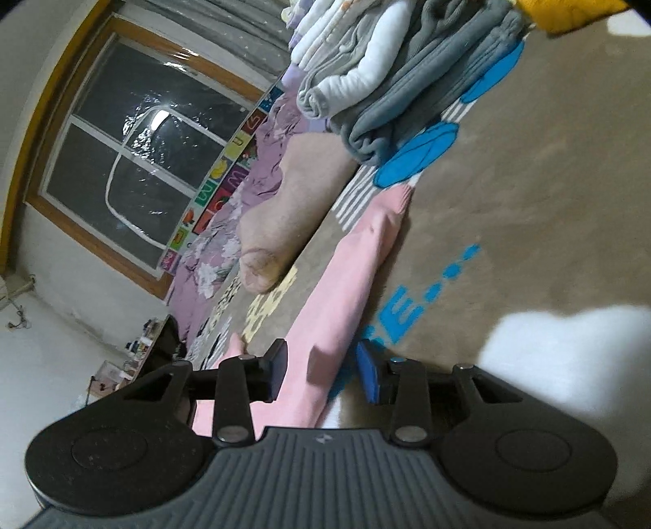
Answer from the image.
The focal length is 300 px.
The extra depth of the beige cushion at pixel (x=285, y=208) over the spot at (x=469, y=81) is 0.16 m.
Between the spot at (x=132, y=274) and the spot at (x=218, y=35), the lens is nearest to the spot at (x=218, y=35).
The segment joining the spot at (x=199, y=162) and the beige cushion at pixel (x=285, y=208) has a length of 1.56 m.
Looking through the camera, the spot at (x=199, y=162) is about 1.64 m away.
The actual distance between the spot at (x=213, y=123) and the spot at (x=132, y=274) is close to 1.17 m.
